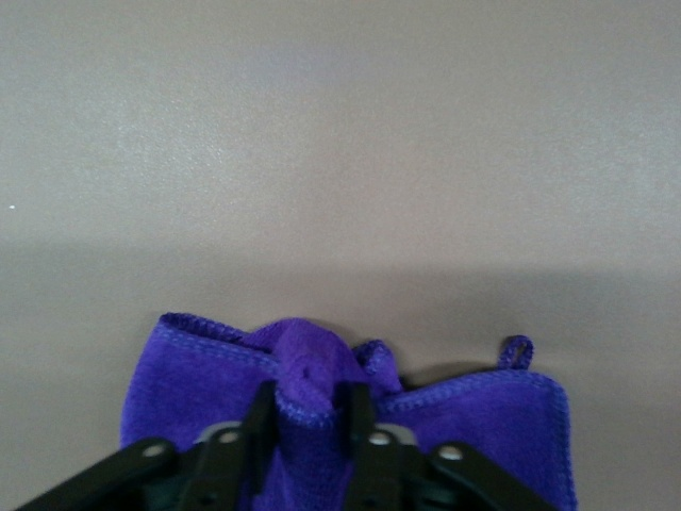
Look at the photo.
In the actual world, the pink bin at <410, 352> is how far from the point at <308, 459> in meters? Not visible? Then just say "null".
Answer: null
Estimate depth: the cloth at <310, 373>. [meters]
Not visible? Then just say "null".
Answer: 0.137 m
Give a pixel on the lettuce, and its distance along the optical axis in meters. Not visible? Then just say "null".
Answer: null
